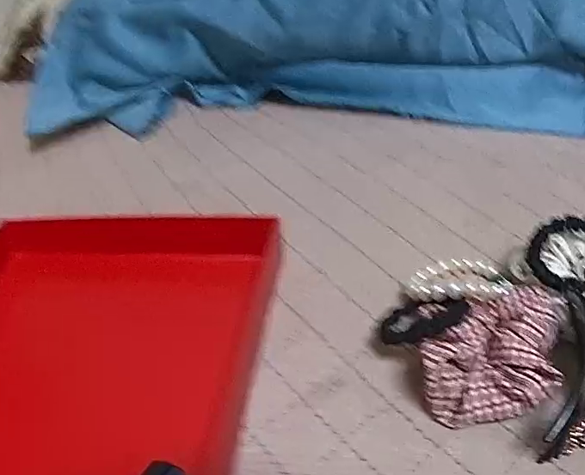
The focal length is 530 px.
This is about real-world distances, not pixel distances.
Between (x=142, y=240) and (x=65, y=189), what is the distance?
172 mm

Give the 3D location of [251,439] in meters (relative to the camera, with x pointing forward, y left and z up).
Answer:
(0.249, 0.023, -0.098)

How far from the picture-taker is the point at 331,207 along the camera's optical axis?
0.405 metres

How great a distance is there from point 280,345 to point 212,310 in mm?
52

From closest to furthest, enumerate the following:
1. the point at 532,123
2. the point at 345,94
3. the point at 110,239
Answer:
1. the point at 110,239
2. the point at 532,123
3. the point at 345,94

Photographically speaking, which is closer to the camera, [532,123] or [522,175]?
[522,175]

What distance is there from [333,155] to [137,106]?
0.243 meters

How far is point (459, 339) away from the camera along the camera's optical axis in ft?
0.830

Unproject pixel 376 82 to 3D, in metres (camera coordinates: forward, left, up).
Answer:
(0.556, -0.085, 0.171)

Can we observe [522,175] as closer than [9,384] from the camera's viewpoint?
No

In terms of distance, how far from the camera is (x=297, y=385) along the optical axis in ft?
0.903

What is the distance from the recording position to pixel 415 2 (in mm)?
515

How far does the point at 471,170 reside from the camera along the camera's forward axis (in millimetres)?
434

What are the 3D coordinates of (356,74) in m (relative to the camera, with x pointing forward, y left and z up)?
(0.564, -0.064, 0.181)

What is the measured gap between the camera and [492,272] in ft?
1.073

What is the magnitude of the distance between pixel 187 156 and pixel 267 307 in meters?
0.239

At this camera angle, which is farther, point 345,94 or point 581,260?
point 345,94

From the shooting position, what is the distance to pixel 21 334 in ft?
1.047

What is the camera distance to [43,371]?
11.44 inches

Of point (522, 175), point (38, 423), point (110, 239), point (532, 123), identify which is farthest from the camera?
point (532, 123)

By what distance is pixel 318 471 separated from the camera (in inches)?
9.07

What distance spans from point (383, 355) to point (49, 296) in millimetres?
235

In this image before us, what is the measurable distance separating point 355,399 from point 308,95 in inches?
15.48
